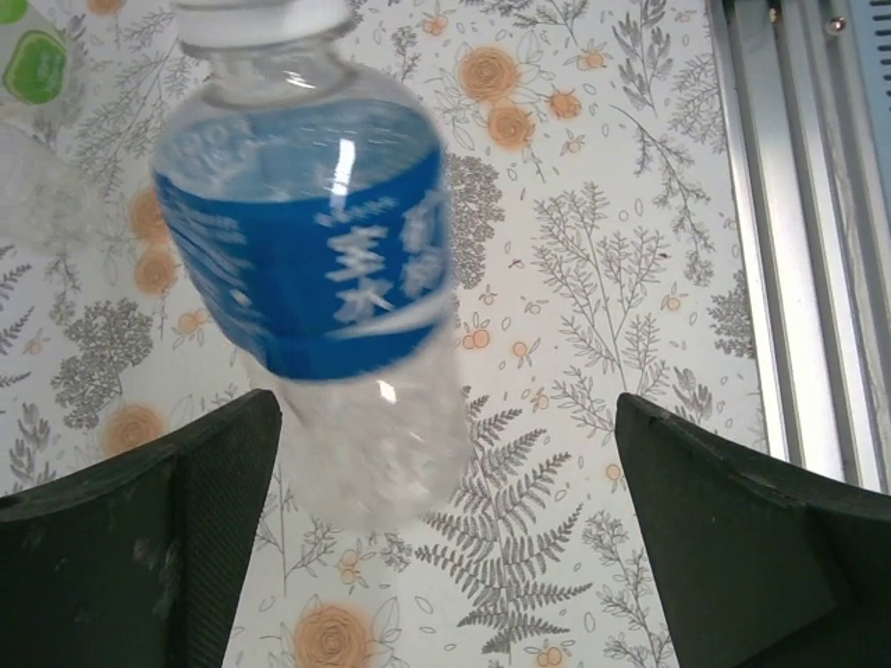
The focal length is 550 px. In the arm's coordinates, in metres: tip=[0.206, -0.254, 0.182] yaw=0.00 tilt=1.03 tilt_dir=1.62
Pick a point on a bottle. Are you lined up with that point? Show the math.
Bottle: at (298, 170)
Where the gripper would land if lowered straight down: (470, 414)
Gap right in the image ≈ -0.020 m
Gap up in the image ≈ 0.037 m
Image right, in the arm's axes = (cos(yaw), sin(yaw)) = (cos(0.00), sin(0.00)) = (1.000, 0.000)
Image up, in the arm's axes = (-sin(yaw), cos(yaw)) = (0.000, 1.000)
Move = gap right × image right + gap up × image up = -0.020 × (1.000, 0.000) + 0.037 × (0.000, 1.000) = (-0.020, 0.037) m
Goal = tip + move = (0.206, -0.254) + (-0.020, 0.037) = (0.186, -0.217) m
Distance to move = √((-0.020)² + 0.037²) = 0.042 m
Lined up (within 0.02 m)? 0.042 ≥ 0.02, so no
